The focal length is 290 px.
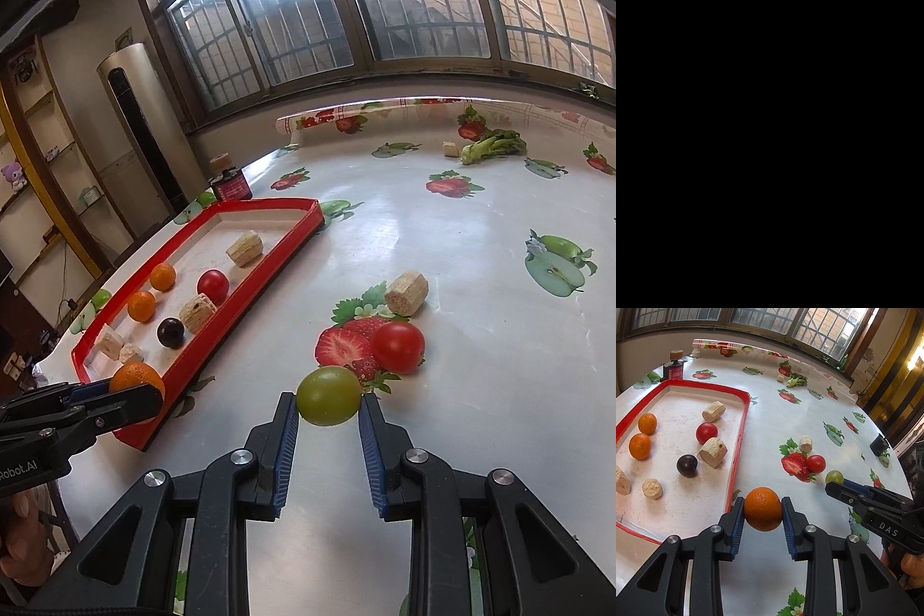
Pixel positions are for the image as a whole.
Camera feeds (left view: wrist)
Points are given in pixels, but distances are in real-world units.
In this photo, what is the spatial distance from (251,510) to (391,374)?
0.131 metres

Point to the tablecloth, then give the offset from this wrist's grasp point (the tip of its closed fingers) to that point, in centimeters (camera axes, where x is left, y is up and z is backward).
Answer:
[461,285], offset (-10.9, 6.4, -7.8)

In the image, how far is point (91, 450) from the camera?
0.199 meters

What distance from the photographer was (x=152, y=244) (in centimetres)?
43.2

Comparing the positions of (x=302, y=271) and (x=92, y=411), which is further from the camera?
(x=302, y=271)

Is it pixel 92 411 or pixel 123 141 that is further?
pixel 123 141

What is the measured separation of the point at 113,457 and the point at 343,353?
220 millimetres

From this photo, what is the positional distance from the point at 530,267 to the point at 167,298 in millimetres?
379

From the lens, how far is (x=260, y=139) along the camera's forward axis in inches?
62.15

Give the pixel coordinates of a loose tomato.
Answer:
(398, 347)

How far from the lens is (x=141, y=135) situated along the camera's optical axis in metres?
1.423

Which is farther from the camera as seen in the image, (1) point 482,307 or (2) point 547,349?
(1) point 482,307

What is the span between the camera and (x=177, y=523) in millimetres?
59

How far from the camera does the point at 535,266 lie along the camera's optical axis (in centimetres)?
19.0

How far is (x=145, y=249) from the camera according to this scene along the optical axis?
0.427 m

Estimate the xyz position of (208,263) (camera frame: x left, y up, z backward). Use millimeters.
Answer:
(123, 55, -342)

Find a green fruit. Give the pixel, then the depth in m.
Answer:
(329, 396), 0.112 m

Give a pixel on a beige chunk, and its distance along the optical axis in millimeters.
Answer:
(407,287), 188 millimeters

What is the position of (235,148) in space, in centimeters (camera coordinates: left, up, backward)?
(50.6, 108.2, -172.4)

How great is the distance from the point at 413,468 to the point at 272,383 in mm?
139

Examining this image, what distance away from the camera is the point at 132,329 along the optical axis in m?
0.304
